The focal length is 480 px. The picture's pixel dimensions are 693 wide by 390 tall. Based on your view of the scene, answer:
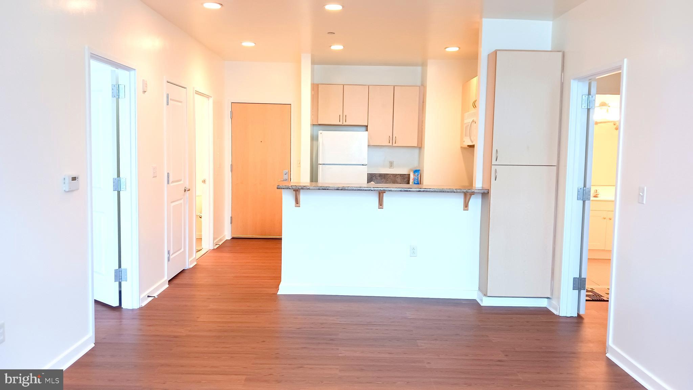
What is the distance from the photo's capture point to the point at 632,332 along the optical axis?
286 cm

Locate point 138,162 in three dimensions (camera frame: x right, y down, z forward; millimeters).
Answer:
(-1620, -254, 3727)

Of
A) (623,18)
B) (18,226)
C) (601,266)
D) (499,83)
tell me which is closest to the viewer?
(18,226)

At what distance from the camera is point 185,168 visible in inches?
194

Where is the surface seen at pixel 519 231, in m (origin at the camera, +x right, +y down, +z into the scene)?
(1.44, 0.30, 3.96)

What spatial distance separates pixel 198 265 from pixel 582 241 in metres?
3.84

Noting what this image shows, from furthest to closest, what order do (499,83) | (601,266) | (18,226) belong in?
1. (601,266)
2. (499,83)
3. (18,226)

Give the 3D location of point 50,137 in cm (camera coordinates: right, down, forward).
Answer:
(-158, -31, 255)

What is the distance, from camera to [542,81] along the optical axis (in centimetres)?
383

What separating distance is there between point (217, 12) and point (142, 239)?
1991 millimetres

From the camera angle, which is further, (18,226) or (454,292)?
(454,292)

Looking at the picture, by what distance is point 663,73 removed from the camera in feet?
8.70

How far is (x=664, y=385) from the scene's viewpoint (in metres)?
2.54

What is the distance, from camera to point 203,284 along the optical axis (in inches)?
179

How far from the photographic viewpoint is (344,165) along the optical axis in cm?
612

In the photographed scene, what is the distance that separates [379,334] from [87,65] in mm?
2586

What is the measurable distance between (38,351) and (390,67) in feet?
17.0

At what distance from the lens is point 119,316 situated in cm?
360

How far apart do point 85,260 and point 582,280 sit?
3.61 meters

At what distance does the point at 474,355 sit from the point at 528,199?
1.49 meters

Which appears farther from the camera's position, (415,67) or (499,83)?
(415,67)

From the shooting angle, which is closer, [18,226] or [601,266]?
[18,226]

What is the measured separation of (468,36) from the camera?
475cm
